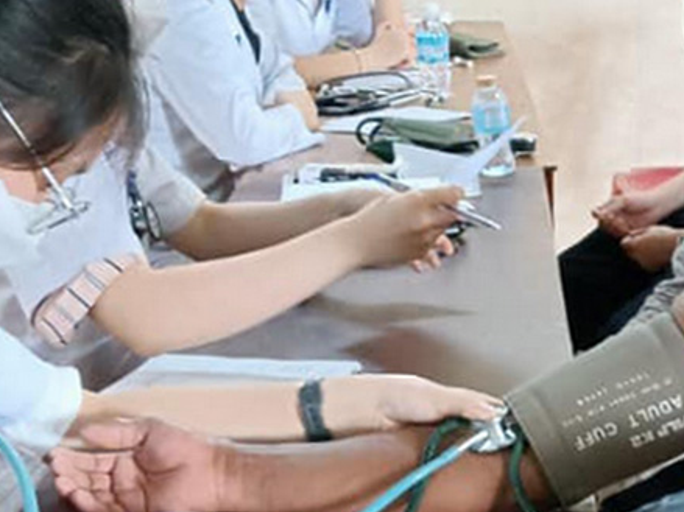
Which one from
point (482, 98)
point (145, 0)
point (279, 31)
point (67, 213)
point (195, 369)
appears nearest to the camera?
point (67, 213)

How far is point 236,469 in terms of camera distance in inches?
50.8

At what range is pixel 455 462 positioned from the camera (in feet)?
4.14

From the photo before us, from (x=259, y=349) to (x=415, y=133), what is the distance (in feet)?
3.57

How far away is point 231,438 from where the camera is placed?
1.44m

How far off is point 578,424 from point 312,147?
5.40 feet

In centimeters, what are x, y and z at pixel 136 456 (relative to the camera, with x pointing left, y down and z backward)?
(18, 18, -130)

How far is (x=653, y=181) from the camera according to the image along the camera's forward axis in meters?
2.96

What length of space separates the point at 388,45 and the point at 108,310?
80.4 inches

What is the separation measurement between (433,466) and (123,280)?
0.67 m

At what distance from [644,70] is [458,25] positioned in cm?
61

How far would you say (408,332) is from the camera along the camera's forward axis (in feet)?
5.69

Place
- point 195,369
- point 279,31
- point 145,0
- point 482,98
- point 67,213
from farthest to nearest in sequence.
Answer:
point 279,31 > point 482,98 > point 145,0 > point 195,369 > point 67,213

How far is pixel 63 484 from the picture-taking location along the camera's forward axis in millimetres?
1299

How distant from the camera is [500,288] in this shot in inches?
74.3

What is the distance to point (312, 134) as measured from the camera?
2.92 meters

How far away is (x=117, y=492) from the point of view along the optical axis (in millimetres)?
1283

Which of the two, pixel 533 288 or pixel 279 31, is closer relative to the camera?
pixel 533 288

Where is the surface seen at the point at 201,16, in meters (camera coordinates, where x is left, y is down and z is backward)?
(0.26, -0.45, -2.74)

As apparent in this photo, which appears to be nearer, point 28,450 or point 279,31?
point 28,450

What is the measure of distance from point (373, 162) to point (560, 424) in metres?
1.45

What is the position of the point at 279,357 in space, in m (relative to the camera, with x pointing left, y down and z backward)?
(0.07, 0.12, -1.71)

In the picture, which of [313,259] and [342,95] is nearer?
[313,259]
